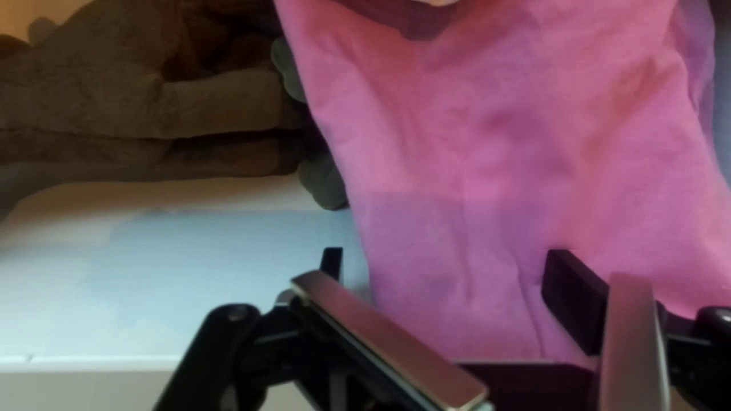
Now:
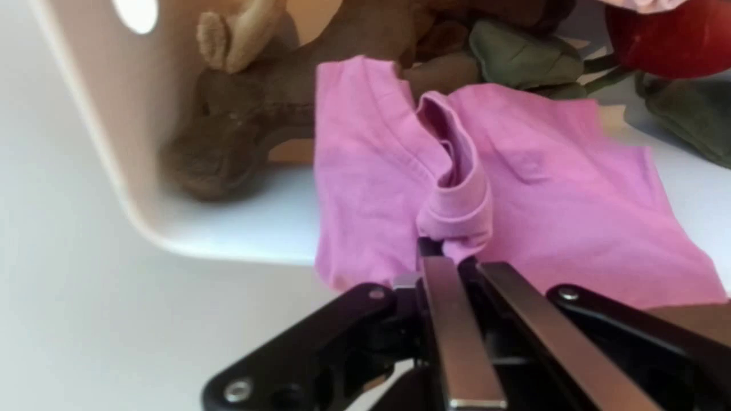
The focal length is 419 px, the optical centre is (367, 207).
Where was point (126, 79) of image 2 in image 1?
out of view
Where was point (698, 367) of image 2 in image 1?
on the gripper
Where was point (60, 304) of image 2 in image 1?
out of view
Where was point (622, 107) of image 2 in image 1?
hidden
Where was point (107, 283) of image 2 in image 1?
out of view
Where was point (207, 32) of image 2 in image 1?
out of view
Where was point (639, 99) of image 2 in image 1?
hidden
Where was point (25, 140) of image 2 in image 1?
out of view
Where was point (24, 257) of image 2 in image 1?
out of view
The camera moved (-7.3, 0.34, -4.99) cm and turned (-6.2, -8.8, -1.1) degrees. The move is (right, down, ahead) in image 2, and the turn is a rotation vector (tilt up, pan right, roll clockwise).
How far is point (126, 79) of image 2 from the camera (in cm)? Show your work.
Match in image 1: out of view, so can't triangulate
Depth by eye ≈ 17.5 cm
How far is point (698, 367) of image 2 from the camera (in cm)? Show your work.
Match in image 1: it moves with the camera, so can't triangulate
Depth by eye ≈ 9.4 cm
